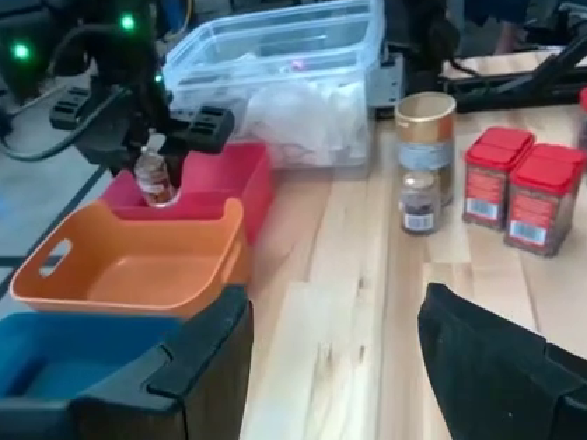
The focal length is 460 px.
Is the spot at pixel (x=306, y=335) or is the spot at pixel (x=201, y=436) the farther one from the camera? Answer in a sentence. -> In this photo, of the spot at pixel (x=306, y=335) and the spot at pixel (x=201, y=436), the more distant one is the spot at pixel (x=306, y=335).
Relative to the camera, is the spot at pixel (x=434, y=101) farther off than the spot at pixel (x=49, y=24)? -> Yes
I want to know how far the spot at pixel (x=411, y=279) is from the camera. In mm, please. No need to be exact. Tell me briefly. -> The spot at pixel (x=411, y=279) is at a depth of 431mm.
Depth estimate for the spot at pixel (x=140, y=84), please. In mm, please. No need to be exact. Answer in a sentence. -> The spot at pixel (x=140, y=84) has a depth from the camera of 399mm.
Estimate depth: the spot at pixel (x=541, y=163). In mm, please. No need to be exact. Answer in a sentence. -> From the lens, the spot at pixel (x=541, y=163) is about 399mm away.
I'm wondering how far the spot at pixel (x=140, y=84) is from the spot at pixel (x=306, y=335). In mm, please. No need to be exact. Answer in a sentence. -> Between the spot at pixel (x=306, y=335) and the spot at pixel (x=140, y=84), the distance is 265mm.
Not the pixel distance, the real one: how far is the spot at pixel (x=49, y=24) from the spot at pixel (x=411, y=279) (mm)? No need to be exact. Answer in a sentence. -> From the spot at pixel (x=49, y=24) to the spot at pixel (x=411, y=279) it is 370mm.
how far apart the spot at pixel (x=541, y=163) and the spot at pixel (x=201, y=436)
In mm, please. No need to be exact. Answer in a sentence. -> The Euclidean distance from the spot at pixel (x=541, y=163) to the spot at pixel (x=201, y=436) measures 415mm.
